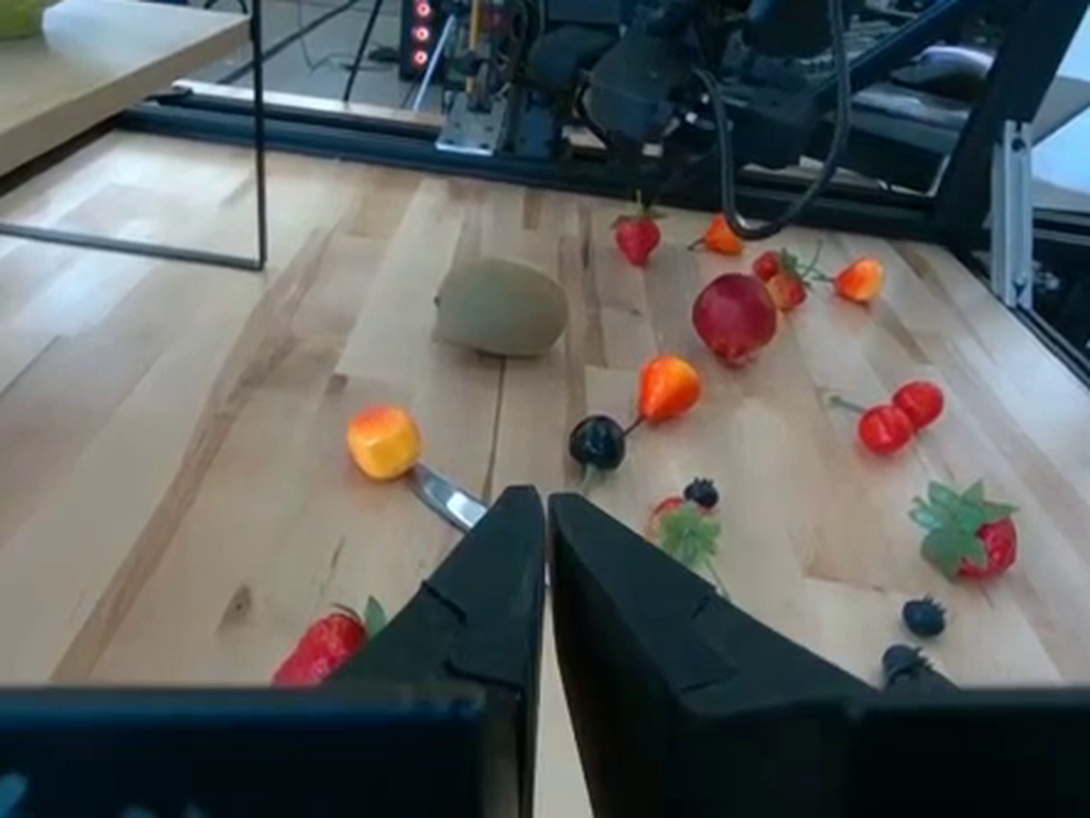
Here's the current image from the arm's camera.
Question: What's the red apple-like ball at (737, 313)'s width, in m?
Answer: 0.046 metres

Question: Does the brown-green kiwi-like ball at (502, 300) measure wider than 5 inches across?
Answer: no

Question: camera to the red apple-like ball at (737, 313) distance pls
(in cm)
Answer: 44.9 centimetres

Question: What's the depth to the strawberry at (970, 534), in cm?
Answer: 32.6 centimetres

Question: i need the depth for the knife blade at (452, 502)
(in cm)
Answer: 33.4 centimetres

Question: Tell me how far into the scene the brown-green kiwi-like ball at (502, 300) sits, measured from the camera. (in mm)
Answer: 423 millimetres

